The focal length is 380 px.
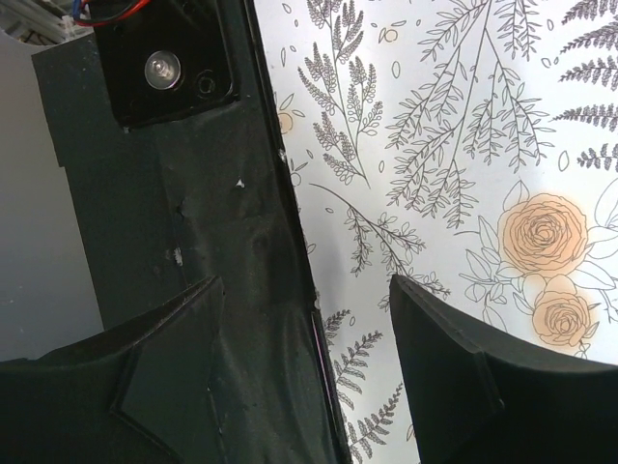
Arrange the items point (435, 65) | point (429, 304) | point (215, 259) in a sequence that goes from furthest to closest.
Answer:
1. point (215, 259)
2. point (435, 65)
3. point (429, 304)

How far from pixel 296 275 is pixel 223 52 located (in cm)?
12.0

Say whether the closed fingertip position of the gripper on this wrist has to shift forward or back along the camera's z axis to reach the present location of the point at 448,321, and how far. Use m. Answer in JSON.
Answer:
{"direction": "back", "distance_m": 0.054}

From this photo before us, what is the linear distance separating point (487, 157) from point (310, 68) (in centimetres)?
9.7

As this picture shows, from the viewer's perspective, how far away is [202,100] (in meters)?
0.19

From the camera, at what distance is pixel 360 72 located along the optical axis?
0.612 feet

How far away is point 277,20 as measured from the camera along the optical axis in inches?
7.51

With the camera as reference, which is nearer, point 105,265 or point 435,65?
point 435,65

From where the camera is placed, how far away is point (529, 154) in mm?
178

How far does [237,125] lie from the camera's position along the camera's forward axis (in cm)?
20.1

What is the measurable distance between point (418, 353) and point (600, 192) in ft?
0.44

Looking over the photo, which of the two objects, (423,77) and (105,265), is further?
(105,265)

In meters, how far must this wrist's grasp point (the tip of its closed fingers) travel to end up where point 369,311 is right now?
0.06

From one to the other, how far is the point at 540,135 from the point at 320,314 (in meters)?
0.14

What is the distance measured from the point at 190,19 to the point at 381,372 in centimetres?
20.4

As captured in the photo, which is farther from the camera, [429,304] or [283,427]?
[283,427]

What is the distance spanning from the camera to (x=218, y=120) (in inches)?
7.95

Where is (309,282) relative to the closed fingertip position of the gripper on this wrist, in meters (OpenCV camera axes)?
(0.001, 0.005, 0.050)

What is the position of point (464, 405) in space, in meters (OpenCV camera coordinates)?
(0.032, 0.035, 0.077)

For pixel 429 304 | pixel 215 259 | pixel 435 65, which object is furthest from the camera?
pixel 215 259

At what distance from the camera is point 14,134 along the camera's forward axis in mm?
217

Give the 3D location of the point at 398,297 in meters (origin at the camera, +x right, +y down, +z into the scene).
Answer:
(0.032, 0.022, 0.136)

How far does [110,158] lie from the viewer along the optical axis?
0.21 metres

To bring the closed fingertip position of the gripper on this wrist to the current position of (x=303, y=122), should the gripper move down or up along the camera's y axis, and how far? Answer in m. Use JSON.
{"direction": "up", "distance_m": 0.077}

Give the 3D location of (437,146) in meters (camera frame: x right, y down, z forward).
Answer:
(0.062, -0.044, 0.184)

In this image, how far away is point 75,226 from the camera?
0.22 meters

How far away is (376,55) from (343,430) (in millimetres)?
194
